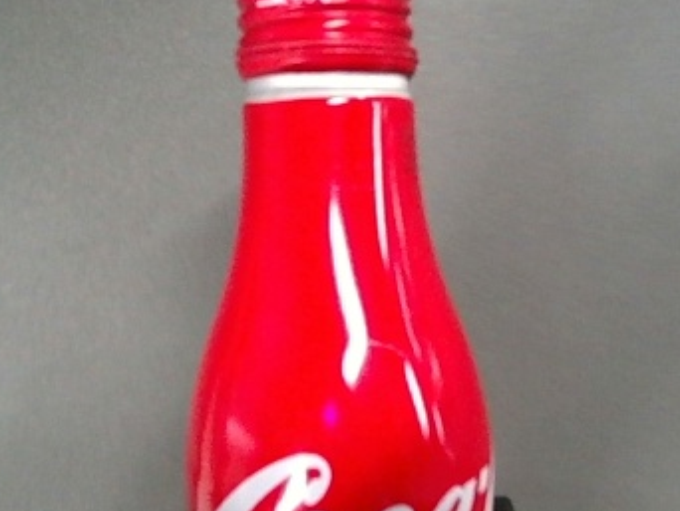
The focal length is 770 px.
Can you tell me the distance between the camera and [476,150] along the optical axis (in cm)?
22.6

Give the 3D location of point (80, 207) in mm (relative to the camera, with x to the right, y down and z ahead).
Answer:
(-72, -13, 220)

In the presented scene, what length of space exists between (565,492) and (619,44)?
0.139m

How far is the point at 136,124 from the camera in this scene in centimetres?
21.9

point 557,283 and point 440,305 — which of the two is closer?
point 440,305

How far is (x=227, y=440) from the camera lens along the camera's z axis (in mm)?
109

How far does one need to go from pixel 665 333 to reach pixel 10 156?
20.1 centimetres

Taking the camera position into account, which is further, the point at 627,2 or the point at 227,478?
the point at 627,2

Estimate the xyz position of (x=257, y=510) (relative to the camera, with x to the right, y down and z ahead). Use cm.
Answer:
(-1.1, 3.5, 10.5)

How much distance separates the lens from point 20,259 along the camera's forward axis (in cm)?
22.0

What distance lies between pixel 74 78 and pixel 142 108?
0.065ft

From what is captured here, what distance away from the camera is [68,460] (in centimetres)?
22.6

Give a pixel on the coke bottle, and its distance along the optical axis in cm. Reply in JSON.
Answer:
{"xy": [340, 452], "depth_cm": 10.2}

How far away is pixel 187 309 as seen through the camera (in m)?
0.224

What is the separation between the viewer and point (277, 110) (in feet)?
0.362

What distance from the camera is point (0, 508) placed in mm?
226

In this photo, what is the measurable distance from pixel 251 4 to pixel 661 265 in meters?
0.169
